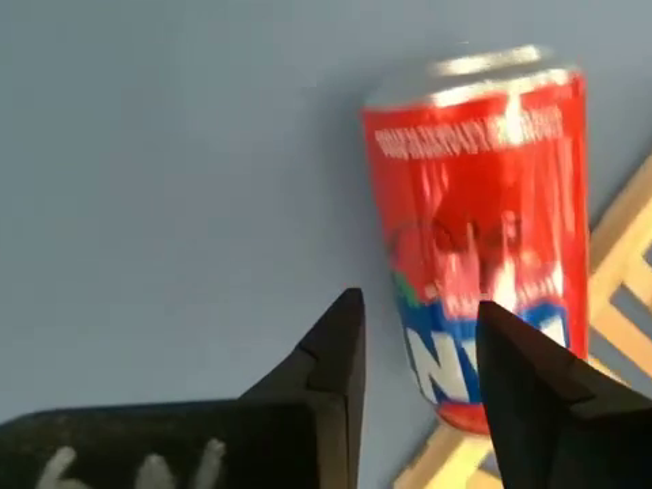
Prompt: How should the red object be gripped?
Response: Gently around its sides, without denting it.

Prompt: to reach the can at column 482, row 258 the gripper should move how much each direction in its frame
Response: Right: 1.7 cm / up: 0.9 cm / forward: 2.0 cm

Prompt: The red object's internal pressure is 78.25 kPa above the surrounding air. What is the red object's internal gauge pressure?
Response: Its internal gauge pressure is 78.25 kPa.

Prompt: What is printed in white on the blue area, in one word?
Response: Letters

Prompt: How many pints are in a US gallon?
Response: There are 8 US pints in a US gallon.

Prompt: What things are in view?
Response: A red drink can, a slatted light-wood item and black gripper fingers are in view on a grey surface.

